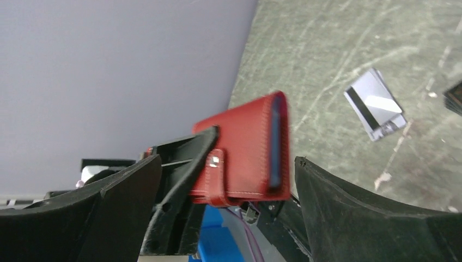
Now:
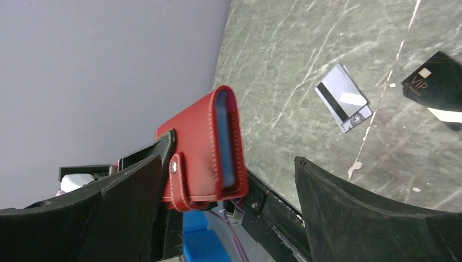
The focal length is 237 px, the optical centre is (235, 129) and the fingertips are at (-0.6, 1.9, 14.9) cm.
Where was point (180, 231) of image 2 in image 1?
[198, 229]
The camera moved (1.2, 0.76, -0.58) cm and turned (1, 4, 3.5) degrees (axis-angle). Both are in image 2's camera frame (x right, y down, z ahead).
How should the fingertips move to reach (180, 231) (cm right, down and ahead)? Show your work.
Same point in image 1: (198, 229)
Lens distortion: small
Corrected for the turn = (198, 229) rotated by (-1, -4, -3.5) degrees = (187, 238)
Parallax in x = 187 - 180 = 7 px, too small to triangulate
Depth by eye ≈ 23.0 cm
Right of the camera = (x - centre x) × depth / focal length = (180 - 235) × 23.0 / 237 = -5.3 cm
Down from the camera = (y - centre y) × depth / focal length = (231 - 129) × 23.0 / 237 = 9.9 cm
From the fingertips = (right, down, depth) - fingertips = (-5.3, 9.9, 23.0) - (-0.6, 1.9, 14.9) = (-4.7, 8.0, 8.1) cm
Between the fingers? no
